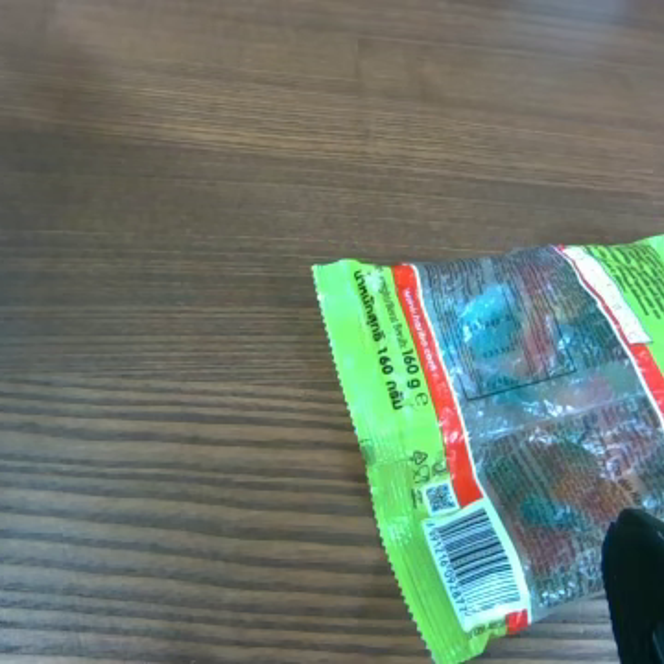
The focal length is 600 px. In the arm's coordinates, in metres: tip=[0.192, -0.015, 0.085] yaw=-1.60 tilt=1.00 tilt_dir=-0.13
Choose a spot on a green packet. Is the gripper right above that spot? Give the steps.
Green packet: pixel (576, 386)
Where the gripper would land: (245, 611)
Offset right in the image ≈ 0.111 m
Offset up in the image ≈ 0.072 m
Image right, in the arm's axes = (cos(yaw), sin(yaw)) = (cos(-1.60), sin(-1.60)) = (-0.029, -1.000)
Image up, in the arm's axes = (-sin(yaw), cos(yaw)) = (1.000, -0.029)
Move = offset right * image right + offset up * image up = 0.111 * (-0.029, -1.000) + 0.072 * (1.000, -0.029) = (0.069, -0.113) m
New position = tip + move = (0.192, -0.015) + (0.069, -0.113) = (0.261, -0.128) m
Length of the move = sqrt(0.069^2 + (-0.113)^2) = 0.132 m
Lined up (within 0.02 m)? 0.132 >= 0.02, so no
